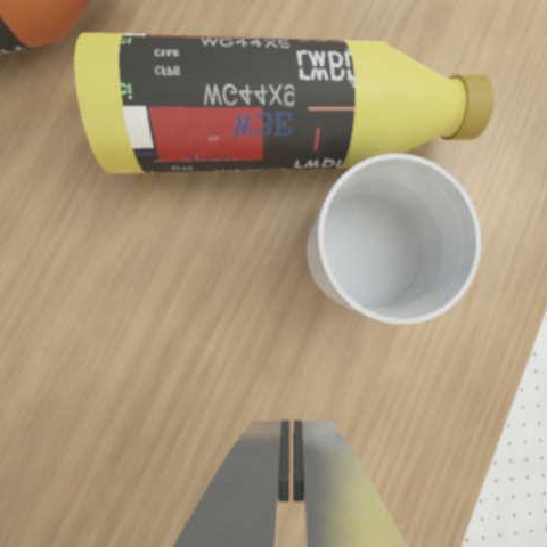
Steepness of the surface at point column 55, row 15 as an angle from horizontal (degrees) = 89 degrees
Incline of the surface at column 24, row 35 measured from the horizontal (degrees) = 83 degrees
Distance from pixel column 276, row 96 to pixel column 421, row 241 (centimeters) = 10.2 cm
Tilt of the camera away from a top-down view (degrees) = 6 degrees
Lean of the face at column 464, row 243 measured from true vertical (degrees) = 5 degrees
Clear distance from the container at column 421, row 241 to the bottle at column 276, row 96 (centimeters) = 0.7 cm
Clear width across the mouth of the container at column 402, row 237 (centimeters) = 6.5 cm
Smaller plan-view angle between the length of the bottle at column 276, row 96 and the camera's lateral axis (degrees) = 4 degrees
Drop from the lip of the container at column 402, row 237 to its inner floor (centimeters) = 4.4 cm
